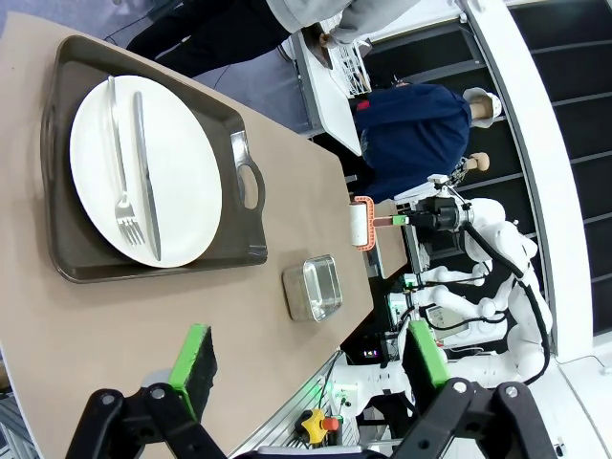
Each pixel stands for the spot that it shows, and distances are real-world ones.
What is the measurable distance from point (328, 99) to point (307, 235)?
79.3cm

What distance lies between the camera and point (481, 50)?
3631 mm

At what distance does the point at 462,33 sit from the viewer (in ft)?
12.172

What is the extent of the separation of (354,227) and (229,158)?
1.208 ft

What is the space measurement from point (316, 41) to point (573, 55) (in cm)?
398.3

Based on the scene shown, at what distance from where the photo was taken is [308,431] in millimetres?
843

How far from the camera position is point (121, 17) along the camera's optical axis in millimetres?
1387

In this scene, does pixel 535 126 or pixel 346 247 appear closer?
pixel 346 247

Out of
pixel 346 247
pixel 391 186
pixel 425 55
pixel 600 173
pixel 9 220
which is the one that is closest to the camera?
pixel 9 220

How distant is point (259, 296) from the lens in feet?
1.974

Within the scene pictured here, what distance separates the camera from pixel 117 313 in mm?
334

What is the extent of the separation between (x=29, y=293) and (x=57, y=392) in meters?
0.096

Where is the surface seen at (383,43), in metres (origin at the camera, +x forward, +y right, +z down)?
(4.128, 1.070, -2.581)

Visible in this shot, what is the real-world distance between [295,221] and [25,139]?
0.606 meters

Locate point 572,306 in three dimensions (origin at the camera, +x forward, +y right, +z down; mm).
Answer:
(3394, 3371, 904)

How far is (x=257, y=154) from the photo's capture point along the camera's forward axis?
2.323ft

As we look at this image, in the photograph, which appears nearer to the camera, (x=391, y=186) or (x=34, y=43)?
(x=34, y=43)

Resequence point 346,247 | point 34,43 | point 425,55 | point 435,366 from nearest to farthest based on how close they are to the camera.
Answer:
1. point 435,366
2. point 34,43
3. point 346,247
4. point 425,55

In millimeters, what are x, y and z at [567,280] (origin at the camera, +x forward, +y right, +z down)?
(3409, 3251, 569)

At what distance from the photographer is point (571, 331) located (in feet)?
11.166

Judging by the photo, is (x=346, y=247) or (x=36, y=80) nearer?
(x=36, y=80)

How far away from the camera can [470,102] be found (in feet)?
6.299

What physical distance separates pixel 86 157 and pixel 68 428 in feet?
0.909
